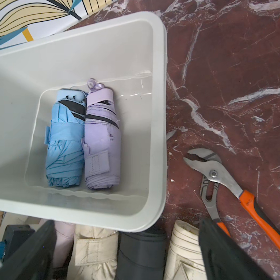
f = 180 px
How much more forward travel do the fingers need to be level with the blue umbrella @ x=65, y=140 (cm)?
roughly 20.7 cm
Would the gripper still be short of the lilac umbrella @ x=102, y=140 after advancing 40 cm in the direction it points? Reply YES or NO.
NO
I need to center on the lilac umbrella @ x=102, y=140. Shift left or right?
left
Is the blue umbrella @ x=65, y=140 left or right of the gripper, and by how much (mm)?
112 mm to the left
